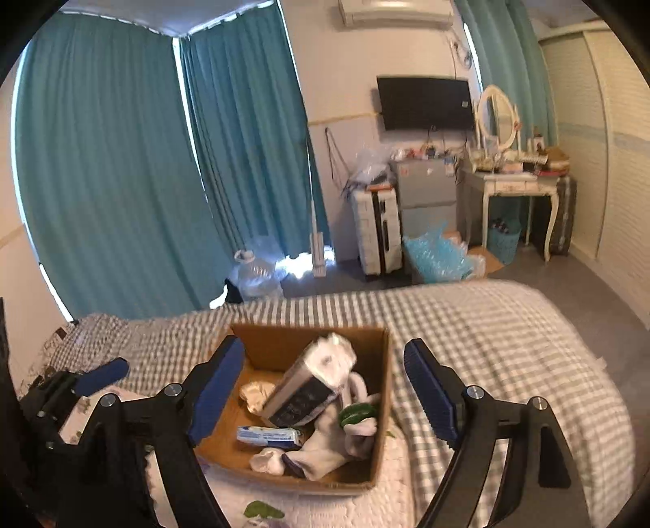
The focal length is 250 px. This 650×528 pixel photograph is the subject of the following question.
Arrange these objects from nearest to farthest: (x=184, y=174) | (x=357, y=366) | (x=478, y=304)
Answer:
(x=357, y=366) → (x=478, y=304) → (x=184, y=174)

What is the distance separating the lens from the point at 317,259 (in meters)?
2.011

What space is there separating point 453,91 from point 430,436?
6.779ft

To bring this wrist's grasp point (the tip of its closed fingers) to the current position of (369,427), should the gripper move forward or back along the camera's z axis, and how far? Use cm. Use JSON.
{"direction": "forward", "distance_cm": 7.0}

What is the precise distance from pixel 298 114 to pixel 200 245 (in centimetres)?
128.3

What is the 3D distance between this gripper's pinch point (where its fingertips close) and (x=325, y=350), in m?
0.130

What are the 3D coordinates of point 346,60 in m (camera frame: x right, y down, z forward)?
(0.168, -1.590, 1.370)

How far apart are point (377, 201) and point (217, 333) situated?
1.284 meters

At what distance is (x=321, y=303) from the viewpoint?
526 mm

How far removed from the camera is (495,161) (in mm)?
1378

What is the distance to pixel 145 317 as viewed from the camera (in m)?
1.143

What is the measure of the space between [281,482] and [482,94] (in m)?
2.278

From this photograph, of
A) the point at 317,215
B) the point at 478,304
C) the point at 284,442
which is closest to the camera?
the point at 284,442

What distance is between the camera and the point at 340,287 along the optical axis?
1822 mm

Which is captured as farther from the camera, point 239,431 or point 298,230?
point 298,230

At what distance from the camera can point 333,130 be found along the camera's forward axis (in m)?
1.670

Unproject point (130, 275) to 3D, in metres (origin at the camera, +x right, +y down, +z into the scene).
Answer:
(-1.064, 0.019, 1.072)

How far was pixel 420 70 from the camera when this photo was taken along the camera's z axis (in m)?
1.322

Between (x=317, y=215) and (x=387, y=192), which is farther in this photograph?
(x=317, y=215)

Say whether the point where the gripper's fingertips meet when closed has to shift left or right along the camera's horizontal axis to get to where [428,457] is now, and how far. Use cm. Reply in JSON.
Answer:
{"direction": "right", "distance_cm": 12.5}

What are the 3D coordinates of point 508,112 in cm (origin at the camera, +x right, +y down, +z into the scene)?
(147.0, -128.0, 127.4)

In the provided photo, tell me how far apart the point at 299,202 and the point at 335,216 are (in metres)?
0.323

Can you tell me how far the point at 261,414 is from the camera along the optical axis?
275 millimetres

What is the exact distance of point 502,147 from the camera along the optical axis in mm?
1426

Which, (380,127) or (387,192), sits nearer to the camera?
(387,192)

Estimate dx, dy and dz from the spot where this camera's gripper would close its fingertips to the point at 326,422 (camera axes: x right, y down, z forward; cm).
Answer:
(0.2, 13.7, 12.4)

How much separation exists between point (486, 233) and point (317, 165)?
4.475 feet
